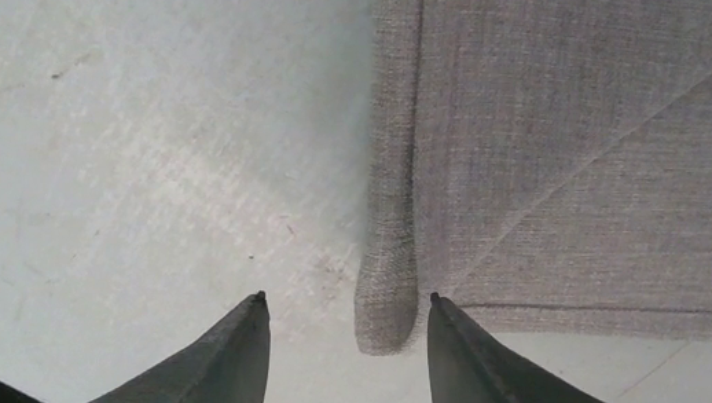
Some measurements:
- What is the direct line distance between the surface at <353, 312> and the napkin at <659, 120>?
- 11.0 centimeters
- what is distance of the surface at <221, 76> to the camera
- 16.7 centimeters
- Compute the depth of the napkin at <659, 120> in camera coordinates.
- 17.4 centimeters
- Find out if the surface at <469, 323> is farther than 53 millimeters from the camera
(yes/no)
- Yes
